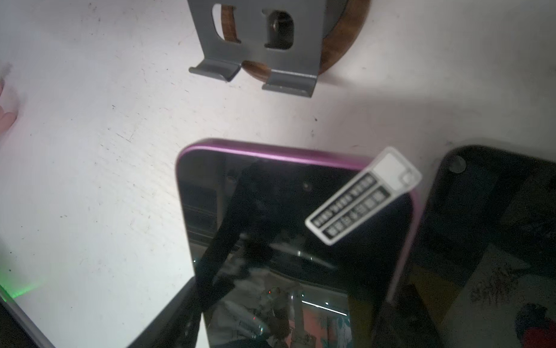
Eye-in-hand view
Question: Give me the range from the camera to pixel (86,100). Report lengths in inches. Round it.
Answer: about 7 in

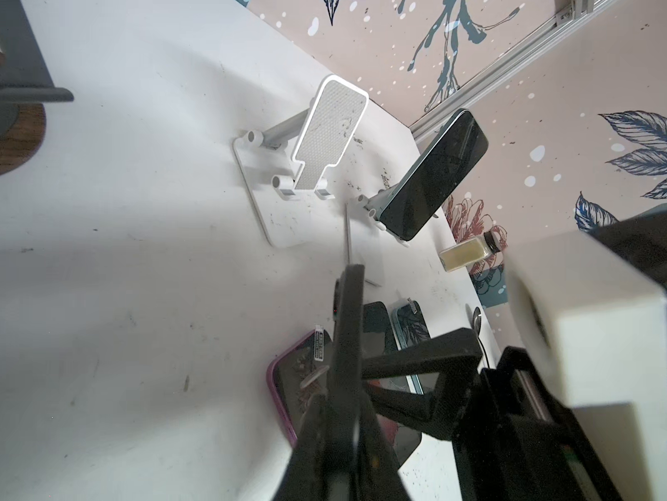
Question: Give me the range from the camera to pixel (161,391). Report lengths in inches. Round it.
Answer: about 6 in

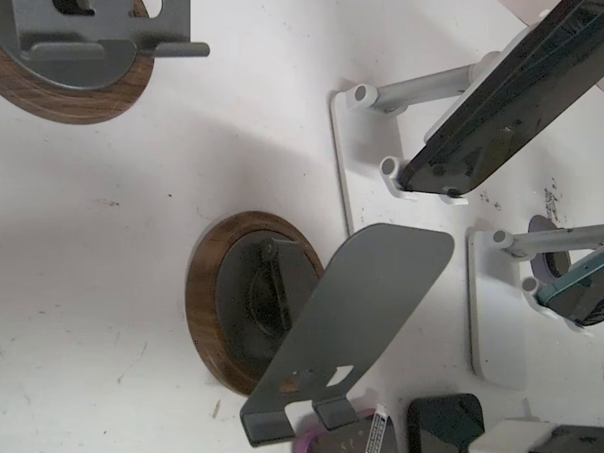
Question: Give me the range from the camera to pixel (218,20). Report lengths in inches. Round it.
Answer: about 10 in

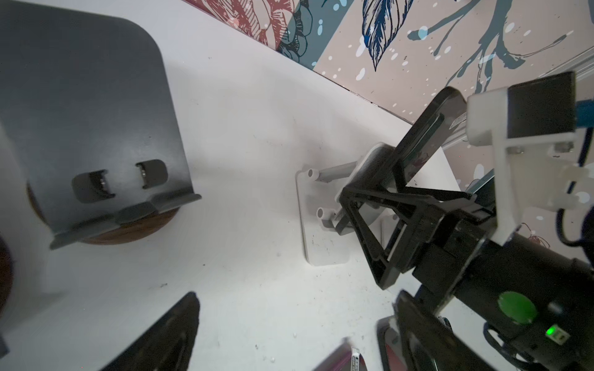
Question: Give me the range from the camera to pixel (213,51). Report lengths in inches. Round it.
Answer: about 11 in

